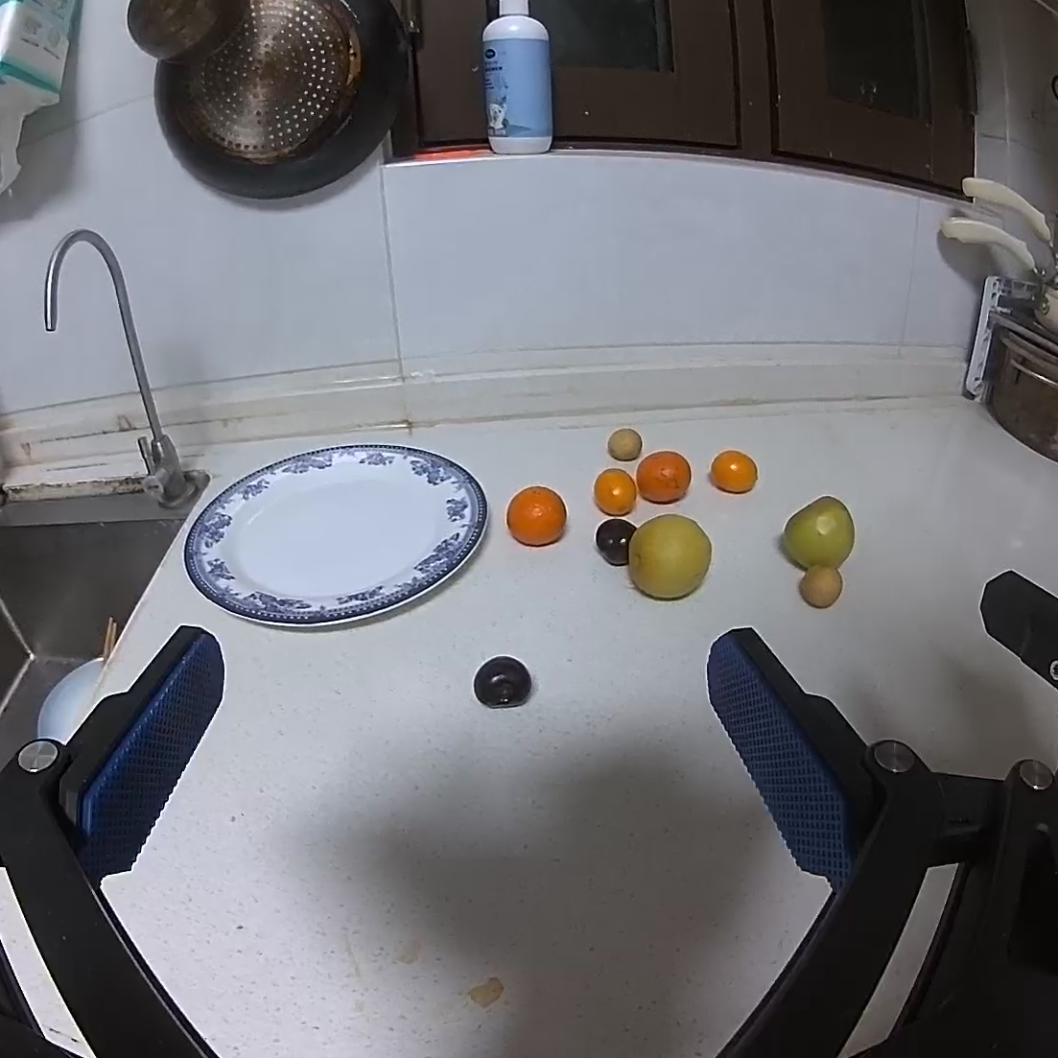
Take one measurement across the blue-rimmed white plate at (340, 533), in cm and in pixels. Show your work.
Real span ≈ 21.4 cm
Edges: (186, 566), (486, 502)
Apparent span = √((486 - 186)² + (566 - 502)²) = 307 px
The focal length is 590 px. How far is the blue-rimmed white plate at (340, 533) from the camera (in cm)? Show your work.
Depth = focal length × real span / apparent span = 590 × 21.4 / 307 = 41.1 cm
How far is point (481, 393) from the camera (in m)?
0.55
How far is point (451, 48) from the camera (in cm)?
46.4
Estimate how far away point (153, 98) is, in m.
0.41
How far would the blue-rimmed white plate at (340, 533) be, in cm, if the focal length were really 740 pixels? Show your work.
Depth = focal length × real span / apparent span = 740 × 21.4 / 307 = 51.6 cm
